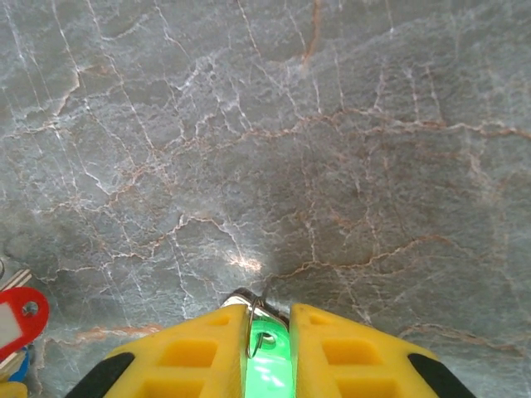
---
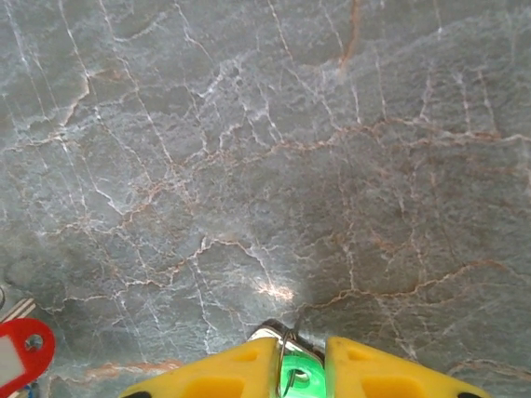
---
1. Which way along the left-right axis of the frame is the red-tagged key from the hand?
left
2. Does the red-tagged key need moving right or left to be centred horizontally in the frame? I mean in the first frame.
right
